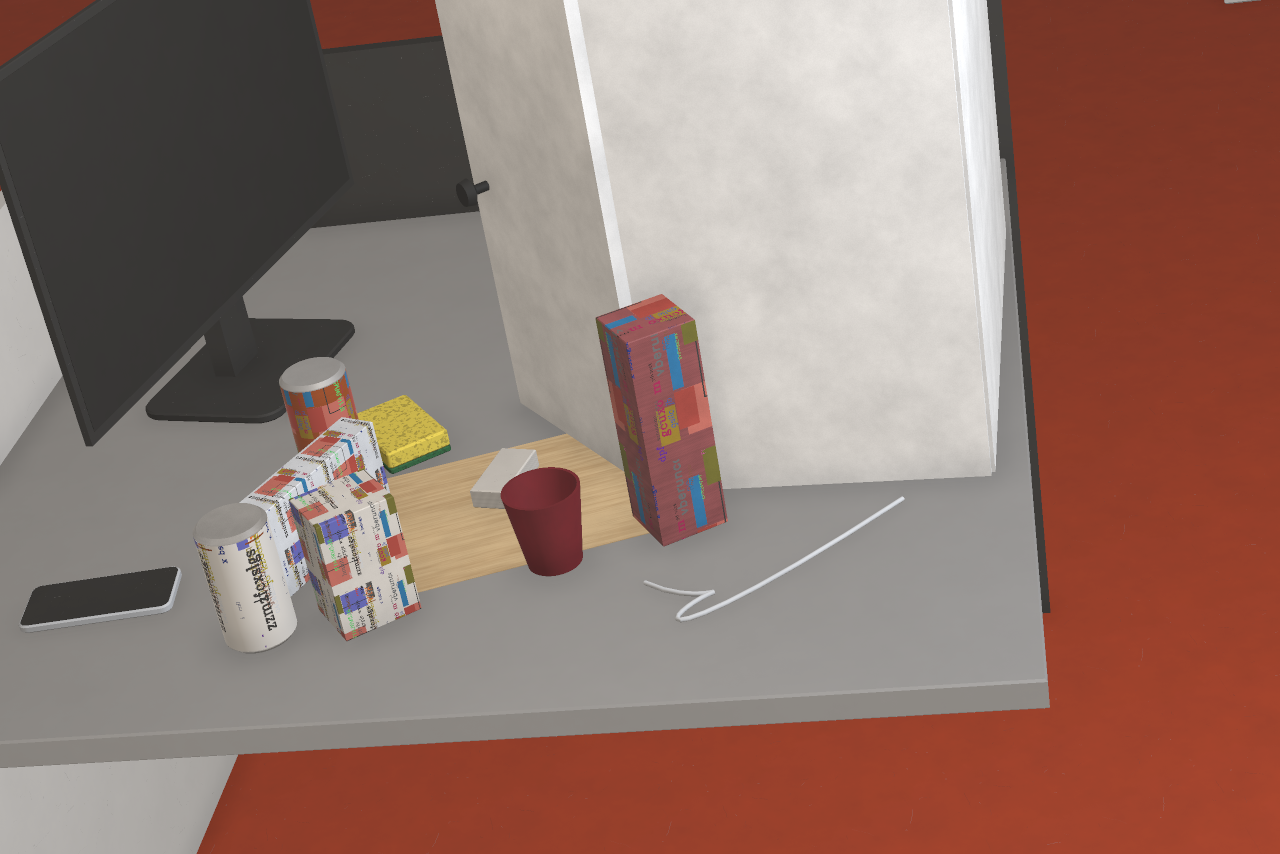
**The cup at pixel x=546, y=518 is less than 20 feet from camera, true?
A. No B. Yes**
B

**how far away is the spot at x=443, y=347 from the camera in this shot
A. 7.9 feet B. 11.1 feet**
A

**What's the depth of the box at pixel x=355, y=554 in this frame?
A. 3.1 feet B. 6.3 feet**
B

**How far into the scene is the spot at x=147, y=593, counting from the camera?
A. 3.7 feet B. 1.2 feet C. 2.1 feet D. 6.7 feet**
D

